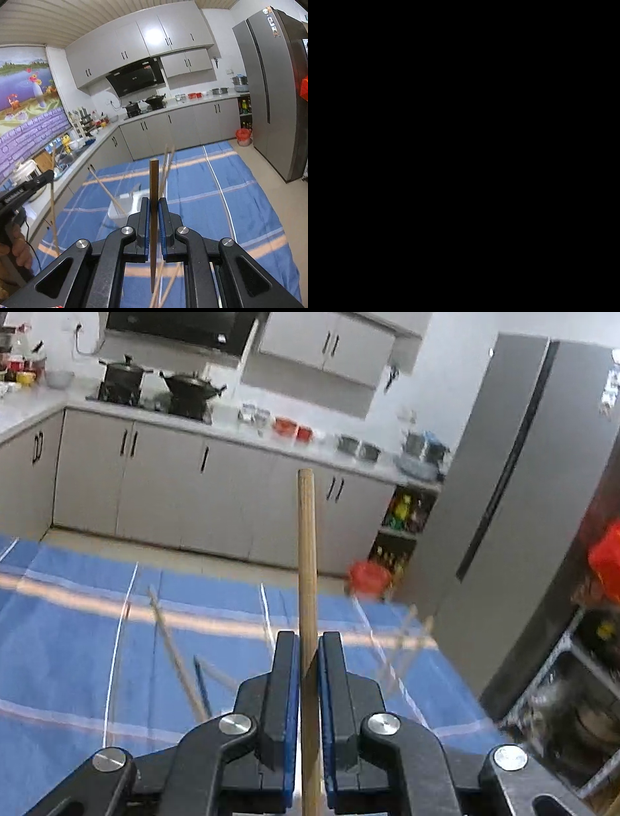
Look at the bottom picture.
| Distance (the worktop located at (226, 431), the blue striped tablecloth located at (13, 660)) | 1.92 m |
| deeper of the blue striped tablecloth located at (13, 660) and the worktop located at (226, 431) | The worktop |
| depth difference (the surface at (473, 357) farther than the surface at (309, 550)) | 2.55 m |
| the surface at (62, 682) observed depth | 0.37 m |
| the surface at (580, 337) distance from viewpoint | 1.92 m |
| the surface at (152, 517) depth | 2.14 m |
